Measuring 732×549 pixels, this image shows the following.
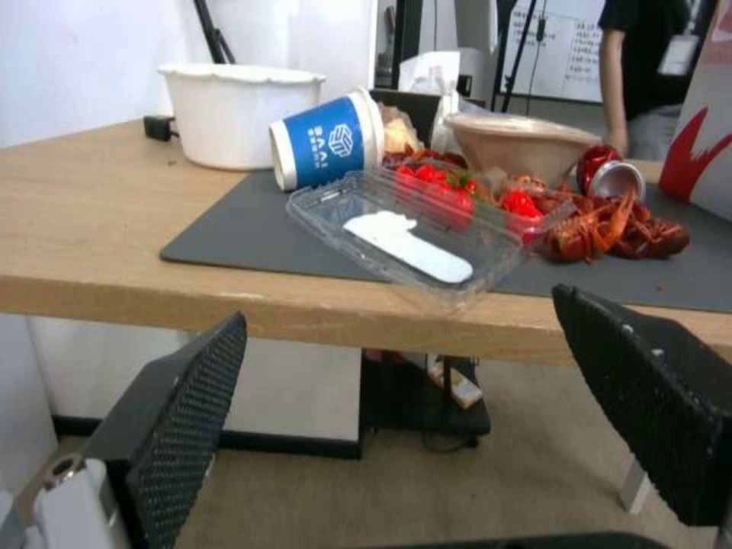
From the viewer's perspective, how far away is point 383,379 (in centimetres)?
116.0

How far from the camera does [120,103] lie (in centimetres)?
80.2

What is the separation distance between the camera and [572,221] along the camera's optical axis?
0.309 metres

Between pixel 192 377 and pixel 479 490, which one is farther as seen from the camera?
pixel 479 490

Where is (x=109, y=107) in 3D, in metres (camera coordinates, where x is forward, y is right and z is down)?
(0.805, -0.578, -0.292)

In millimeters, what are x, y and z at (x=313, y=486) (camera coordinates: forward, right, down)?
(1024, -154, 425)

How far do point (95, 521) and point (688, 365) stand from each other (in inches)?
4.43

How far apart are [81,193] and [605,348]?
0.448 metres

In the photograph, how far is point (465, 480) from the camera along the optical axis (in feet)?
3.540

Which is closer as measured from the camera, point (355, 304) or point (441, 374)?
point (355, 304)

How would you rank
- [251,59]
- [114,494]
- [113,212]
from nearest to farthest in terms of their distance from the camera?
[114,494], [113,212], [251,59]

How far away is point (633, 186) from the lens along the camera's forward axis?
38.9 cm

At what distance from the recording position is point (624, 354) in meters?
0.084

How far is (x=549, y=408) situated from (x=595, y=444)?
6.49 inches

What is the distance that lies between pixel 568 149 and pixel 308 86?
315 millimetres

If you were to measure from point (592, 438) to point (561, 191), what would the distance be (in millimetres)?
1097

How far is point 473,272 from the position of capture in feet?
0.874

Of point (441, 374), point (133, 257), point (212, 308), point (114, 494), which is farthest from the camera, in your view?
point (441, 374)

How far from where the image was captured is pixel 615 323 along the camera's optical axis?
0.289ft

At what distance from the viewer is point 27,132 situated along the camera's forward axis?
0.823 metres

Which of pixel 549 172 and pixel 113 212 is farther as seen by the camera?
pixel 549 172

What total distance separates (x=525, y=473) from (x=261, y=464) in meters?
0.788

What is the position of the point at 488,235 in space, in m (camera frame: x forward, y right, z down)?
(0.294, 0.095, -0.028)
